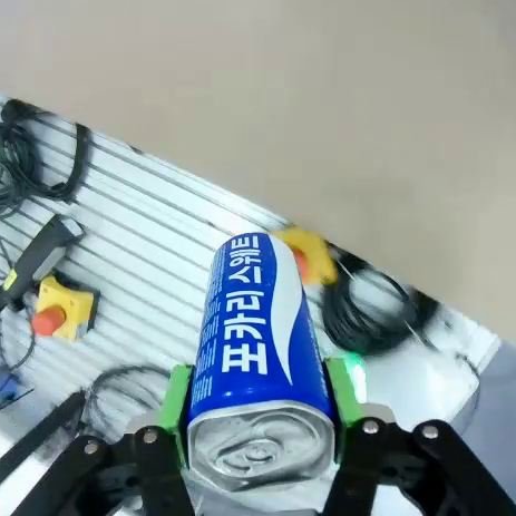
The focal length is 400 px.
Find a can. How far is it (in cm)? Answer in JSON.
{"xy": [261, 427], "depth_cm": 10.2}
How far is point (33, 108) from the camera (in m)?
0.532
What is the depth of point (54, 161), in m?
0.556
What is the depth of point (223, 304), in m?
0.147
